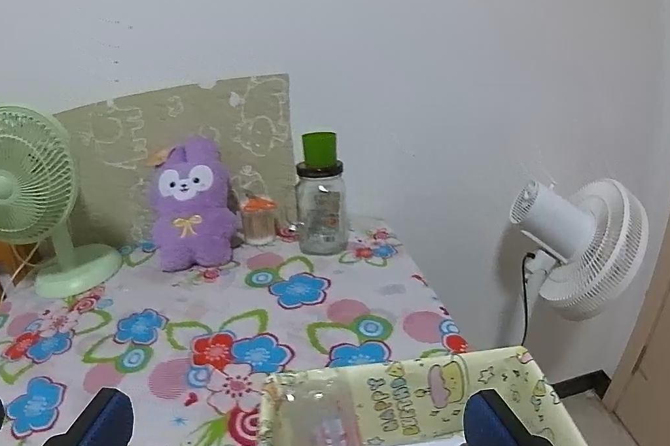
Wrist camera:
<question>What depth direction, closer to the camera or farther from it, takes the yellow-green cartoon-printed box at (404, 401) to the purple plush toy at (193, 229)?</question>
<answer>farther</answer>
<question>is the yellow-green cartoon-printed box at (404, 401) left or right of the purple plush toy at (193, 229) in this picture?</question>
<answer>right</answer>
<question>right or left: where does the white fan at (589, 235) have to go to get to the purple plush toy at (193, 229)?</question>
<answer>left</answer>
